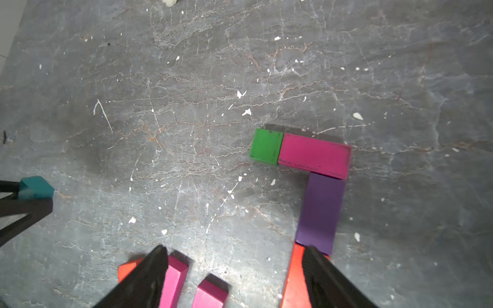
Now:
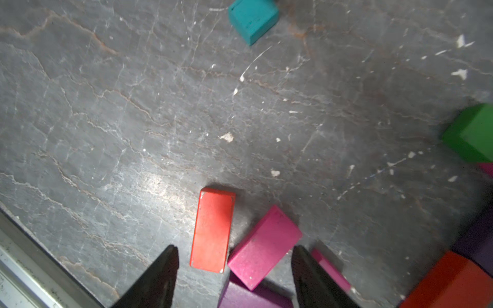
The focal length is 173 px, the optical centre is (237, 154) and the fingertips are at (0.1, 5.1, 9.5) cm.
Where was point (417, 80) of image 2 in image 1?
[224, 130]
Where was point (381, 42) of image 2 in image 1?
[196, 119]
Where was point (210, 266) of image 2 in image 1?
out of view
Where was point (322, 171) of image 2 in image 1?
[190, 217]
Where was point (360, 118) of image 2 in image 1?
[201, 170]
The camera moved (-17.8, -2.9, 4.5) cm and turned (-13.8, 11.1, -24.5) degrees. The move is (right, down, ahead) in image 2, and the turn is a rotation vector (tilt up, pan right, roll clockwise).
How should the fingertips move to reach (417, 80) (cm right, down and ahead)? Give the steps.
Same point in image 1: (224, 130)
Lens distortion: small
Corrected for the turn = (224, 130) rotated by (13.8, -11.1, 24.5) degrees = (210, 74)
Parallax in x = 210 - 417 = -207 px
Pixels from centre = 210 - 237 = -27 px
Depth = (focal length * move right - pixels from centre * move ahead) / parallax = (173 * (-17.8) - (-27) * 4.5) / (-207) = (-3079.4 - (-121.5)) / (-207) = -2957.9 / (-207) = 14.3 cm
Right of the camera ~ 15.0 cm
Down from the camera ~ -5.7 cm
Offset = (right, down, depth) - fingertips = (15.0, -5.7, 14.3) - (0.1, 5.1, 9.5) = (14.9, -10.8, 4.8) cm
Between the fingers? no
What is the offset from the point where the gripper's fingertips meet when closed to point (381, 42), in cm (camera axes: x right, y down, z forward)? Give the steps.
Same point in image 1: (196, 119)
Lens distortion: small
Corrected for the turn = (196, 119) rotated by (13.8, -11.1, 24.5) degrees = (185, 45)
Parallax in x = 185 - 381 = -196 px
Pixels from centre = 185 - 237 = -52 px
Depth = (focal length * move right - pixels from centre * move ahead) / parallax = (173 * (-17.8) - (-52) * 4.5) / (-196) = (-3079.4 - (-234)) / (-196) = -2845.4 / (-196) = 14.5 cm
Right of the camera ~ 12.1 cm
Down from the camera ~ -8.8 cm
Offset = (right, down, depth) - fingertips = (12.1, -8.8, 14.5) - (0.1, 5.1, 9.5) = (12.0, -13.9, 5.0) cm
Between the fingers? no
